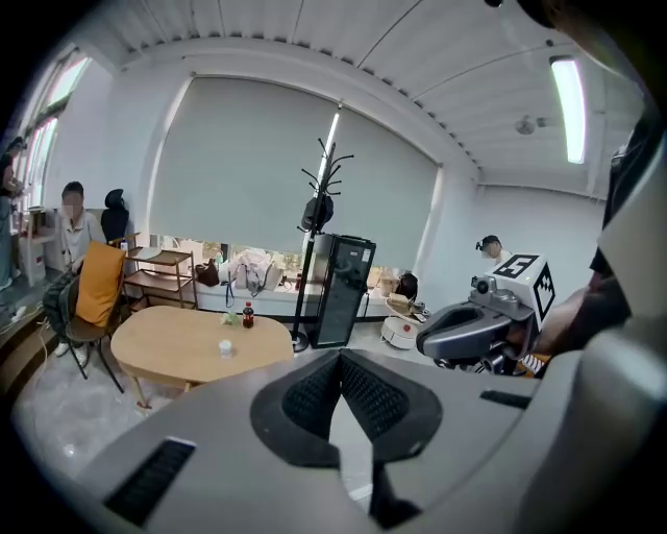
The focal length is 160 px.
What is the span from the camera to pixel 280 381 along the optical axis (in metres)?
0.068

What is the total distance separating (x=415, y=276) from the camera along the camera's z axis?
2.145 meters

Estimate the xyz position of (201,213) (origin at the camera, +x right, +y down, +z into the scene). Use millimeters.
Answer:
(-1340, -553, 1254)

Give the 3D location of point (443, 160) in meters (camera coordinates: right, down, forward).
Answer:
(1.686, -1.692, 1.886)

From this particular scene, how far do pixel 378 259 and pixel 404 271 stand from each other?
0.598 m

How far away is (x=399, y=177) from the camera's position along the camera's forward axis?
72.08 inches

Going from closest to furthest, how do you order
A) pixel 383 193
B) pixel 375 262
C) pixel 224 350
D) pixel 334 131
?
1. pixel 224 350
2. pixel 334 131
3. pixel 383 193
4. pixel 375 262

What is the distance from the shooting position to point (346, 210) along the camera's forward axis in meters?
1.713

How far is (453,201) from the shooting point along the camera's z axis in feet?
6.658

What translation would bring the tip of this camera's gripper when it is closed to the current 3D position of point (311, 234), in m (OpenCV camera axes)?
(-0.196, -0.318, 1.083)

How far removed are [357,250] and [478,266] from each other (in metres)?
2.418

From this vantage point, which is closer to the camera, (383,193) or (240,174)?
(240,174)

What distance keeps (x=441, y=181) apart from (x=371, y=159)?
50.67 inches

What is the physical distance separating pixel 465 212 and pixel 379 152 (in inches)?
72.51

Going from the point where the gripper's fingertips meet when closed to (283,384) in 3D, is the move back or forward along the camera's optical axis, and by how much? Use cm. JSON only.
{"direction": "back", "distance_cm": 4.3}

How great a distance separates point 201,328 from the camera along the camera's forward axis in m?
0.693

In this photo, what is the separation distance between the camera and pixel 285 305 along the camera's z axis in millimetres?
1614

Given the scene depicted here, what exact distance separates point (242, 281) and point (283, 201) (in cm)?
89.8

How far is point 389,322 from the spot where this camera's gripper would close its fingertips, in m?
1.906

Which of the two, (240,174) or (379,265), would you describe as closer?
(240,174)

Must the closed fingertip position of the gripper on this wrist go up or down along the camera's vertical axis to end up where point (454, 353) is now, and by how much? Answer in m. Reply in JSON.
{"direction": "down", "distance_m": 0.034}

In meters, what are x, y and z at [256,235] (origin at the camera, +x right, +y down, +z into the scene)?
(-0.814, -0.344, 1.518)

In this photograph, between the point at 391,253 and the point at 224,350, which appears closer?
the point at 224,350

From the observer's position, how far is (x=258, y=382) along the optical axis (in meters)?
0.068

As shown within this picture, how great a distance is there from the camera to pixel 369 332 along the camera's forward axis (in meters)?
1.872

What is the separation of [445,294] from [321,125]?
3130mm

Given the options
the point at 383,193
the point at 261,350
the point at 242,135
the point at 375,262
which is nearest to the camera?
the point at 261,350
